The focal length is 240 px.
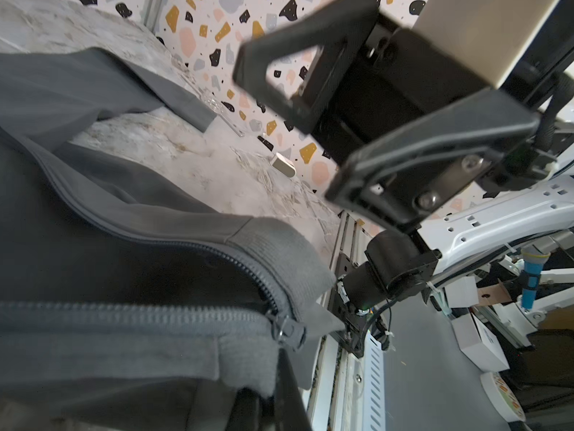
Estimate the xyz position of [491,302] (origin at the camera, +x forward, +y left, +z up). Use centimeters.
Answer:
(72.0, -56.2, -22.6)

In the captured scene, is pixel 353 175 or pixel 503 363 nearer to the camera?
pixel 353 175

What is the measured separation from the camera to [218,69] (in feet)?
2.224

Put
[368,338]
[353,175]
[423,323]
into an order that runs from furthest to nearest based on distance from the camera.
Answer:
[423,323]
[368,338]
[353,175]

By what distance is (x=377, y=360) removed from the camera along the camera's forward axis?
0.383 metres

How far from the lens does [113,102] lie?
35.4cm

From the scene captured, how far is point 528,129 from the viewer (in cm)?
9.7

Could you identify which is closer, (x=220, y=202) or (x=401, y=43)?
(x=401, y=43)

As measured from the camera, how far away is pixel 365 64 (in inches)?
5.54

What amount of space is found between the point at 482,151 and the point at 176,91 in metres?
0.522

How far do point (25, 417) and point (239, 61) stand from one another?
213mm

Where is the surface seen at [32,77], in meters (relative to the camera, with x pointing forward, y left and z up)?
(0.279, 0.316, 0.160)

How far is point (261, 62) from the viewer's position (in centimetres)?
9.8

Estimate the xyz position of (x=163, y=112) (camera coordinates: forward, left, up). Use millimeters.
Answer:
(425, 225, 172)

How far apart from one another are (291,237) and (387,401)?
354 millimetres

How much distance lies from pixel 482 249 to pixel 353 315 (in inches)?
7.64

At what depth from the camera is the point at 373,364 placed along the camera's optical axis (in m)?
0.372

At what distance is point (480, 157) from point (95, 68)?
1.656ft

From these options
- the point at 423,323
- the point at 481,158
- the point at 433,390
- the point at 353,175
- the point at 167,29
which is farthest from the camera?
the point at 167,29

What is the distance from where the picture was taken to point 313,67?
138mm

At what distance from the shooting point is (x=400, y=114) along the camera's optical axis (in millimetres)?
132

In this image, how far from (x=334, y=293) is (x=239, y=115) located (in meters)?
0.538

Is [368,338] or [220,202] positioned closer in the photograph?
[220,202]
